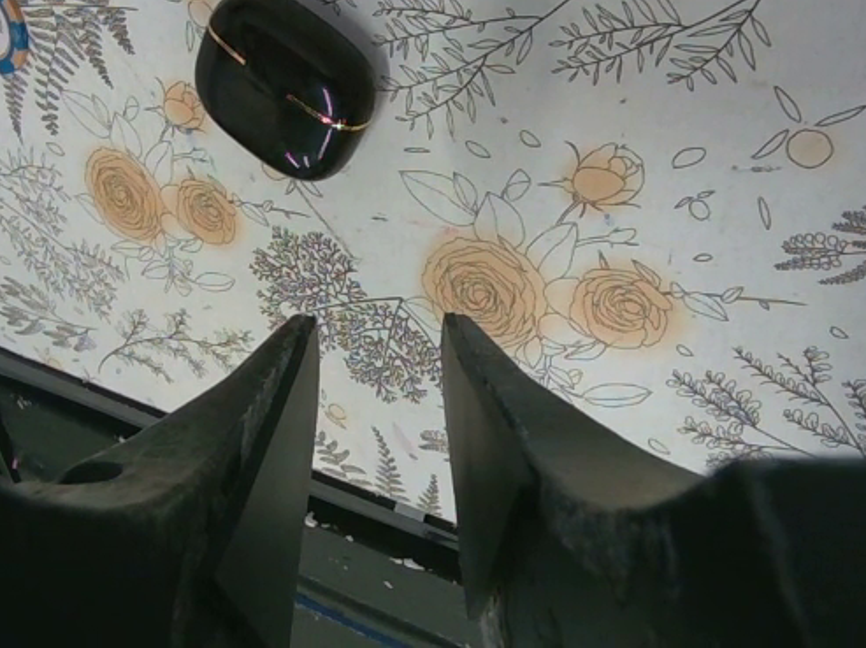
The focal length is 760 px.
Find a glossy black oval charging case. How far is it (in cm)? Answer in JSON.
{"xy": [285, 78], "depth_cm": 20.0}
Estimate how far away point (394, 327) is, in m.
0.26
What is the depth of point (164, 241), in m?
0.29
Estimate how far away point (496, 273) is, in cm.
22.5
